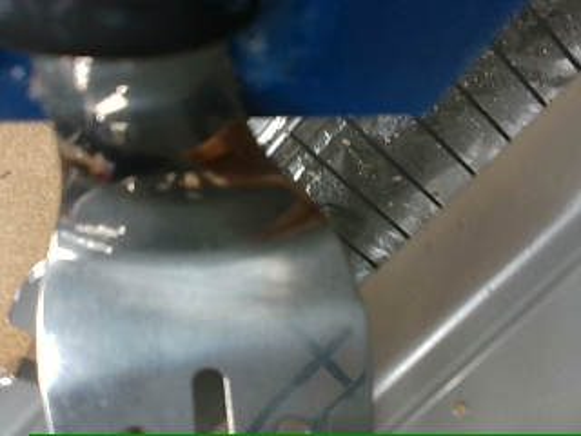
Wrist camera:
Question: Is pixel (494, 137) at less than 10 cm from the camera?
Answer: No

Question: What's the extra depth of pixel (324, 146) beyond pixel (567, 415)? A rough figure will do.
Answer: Roughly 15 cm

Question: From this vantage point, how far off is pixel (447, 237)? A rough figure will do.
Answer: Roughly 12 cm

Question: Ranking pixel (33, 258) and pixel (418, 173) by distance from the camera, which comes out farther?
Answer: Pixel (33, 258)

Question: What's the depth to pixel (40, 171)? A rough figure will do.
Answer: Roughly 33 cm

